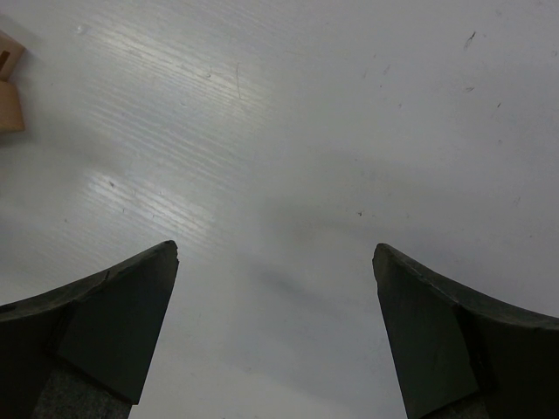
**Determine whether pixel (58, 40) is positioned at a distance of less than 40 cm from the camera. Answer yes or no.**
yes

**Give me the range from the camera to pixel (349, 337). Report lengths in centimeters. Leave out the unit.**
23

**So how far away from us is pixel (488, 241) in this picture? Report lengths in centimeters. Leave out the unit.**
21

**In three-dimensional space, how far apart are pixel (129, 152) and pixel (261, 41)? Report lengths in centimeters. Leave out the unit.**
11

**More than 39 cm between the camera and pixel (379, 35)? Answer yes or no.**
no

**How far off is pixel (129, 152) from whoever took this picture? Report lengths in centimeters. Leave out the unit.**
22

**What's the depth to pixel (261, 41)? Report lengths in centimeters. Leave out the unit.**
21

